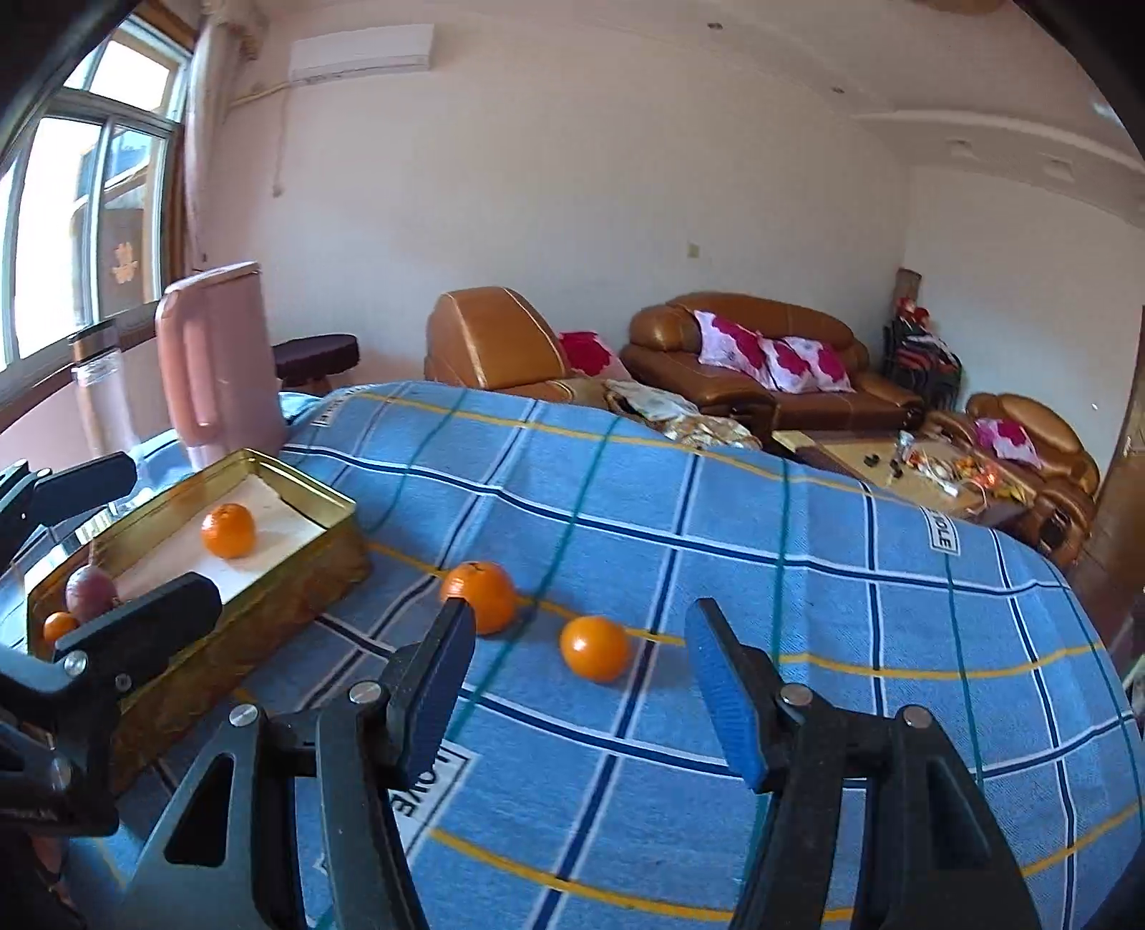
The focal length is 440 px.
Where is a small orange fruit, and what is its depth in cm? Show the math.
Pixel: (483, 586)
Edge pixels: (454, 568), (512, 621)
Size in the image = sqrt((512 - 454)**2 + (621 - 568)**2) = 79 px
Actual size ~ 4.6 cm
Depth = focal length * actual size / size in the image = 440 * 4.6 / 79 = 25.6 cm
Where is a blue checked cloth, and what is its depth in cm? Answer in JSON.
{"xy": [586, 805], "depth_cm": 16.2}
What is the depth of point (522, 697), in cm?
21.4
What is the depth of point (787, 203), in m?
2.44
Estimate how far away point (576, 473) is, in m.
0.35
